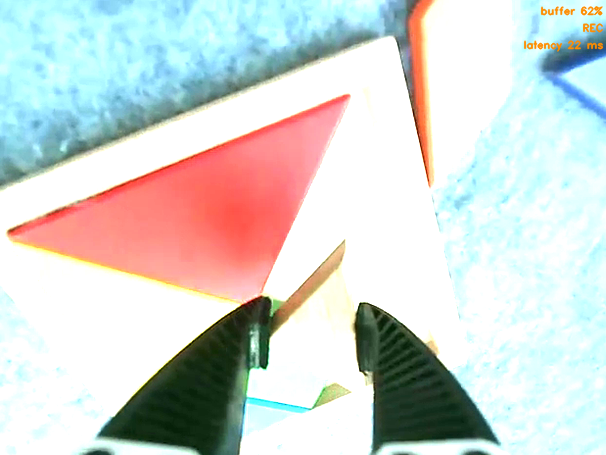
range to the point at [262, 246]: 12.8 cm
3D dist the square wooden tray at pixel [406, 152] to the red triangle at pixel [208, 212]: 5.9 cm
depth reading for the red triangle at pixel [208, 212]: 12.1 cm
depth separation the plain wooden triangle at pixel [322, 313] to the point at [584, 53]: 2.4 cm
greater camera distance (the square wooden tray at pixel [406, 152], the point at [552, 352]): the point at [552, 352]
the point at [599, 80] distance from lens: 13.0 cm
